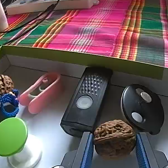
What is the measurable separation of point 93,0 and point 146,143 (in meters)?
0.35

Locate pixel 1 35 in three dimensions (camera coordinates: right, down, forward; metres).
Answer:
(-0.183, -0.106, 0.333)

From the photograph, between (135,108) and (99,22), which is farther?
(99,22)

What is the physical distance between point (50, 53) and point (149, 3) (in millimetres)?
289

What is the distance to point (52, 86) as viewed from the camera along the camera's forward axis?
16.4cm

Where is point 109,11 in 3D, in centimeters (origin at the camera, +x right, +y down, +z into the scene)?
(4.8, -14.7, 32.2)

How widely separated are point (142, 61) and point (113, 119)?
9.0 cm

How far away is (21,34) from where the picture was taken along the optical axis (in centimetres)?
30.5

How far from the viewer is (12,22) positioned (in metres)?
0.38

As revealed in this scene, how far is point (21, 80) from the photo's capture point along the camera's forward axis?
205 mm

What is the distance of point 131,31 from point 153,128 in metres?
0.17

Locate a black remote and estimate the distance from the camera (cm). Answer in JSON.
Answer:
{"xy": [87, 99], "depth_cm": 13.7}

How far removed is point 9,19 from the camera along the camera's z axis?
1.331 feet

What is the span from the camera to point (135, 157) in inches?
4.64

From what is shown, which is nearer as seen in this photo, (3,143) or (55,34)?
(3,143)

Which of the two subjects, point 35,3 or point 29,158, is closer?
point 29,158

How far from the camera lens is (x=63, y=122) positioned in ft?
0.42

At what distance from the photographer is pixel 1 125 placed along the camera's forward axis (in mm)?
122
